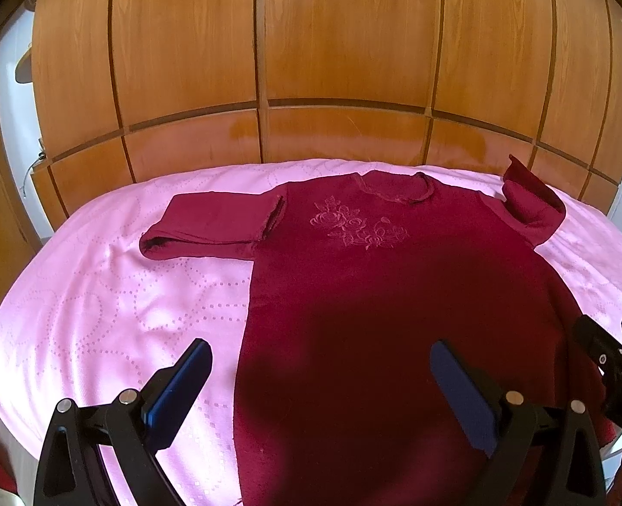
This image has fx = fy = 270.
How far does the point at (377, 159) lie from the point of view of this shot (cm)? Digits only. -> 60.5
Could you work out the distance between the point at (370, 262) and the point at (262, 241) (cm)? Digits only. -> 13.9
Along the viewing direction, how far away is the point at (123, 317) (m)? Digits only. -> 0.255
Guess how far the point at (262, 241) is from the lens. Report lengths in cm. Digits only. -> 33.7
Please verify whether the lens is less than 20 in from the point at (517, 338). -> Yes
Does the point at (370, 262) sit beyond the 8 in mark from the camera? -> Yes
